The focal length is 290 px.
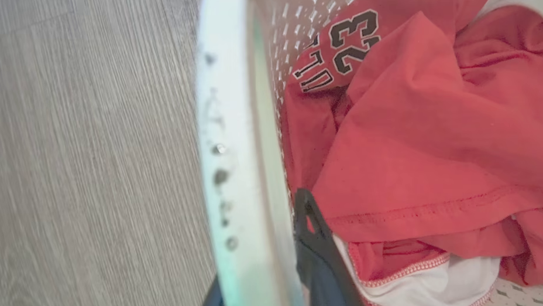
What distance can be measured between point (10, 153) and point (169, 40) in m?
0.171

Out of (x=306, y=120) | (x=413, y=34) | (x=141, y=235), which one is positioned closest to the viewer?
(x=413, y=34)

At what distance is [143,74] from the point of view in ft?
0.859

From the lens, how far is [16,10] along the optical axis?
27.1 cm

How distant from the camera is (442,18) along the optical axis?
0.479 ft

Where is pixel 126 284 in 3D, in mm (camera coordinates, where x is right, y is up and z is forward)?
(-125, -113, 248)

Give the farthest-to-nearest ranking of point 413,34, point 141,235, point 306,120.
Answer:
point 141,235, point 306,120, point 413,34

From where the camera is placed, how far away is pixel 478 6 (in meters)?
0.155

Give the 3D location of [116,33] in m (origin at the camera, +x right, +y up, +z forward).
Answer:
(-0.139, 0.108, 0.266)

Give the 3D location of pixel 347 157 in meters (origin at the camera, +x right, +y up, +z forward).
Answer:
(0.038, -0.002, 0.139)

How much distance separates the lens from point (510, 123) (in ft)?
0.375

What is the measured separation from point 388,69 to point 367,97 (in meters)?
0.015

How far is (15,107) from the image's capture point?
10.27 inches

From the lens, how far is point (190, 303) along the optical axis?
0.247 meters

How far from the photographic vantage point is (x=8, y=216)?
0.834ft

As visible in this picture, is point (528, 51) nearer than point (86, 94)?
Yes

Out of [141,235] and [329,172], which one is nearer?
[329,172]

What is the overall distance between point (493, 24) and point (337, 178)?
140 mm

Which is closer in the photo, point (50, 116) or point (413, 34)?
point (413, 34)

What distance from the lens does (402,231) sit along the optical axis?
139 mm

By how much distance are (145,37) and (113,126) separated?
0.282ft

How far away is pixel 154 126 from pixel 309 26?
16.6 cm

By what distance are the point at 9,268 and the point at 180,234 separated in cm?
15.6
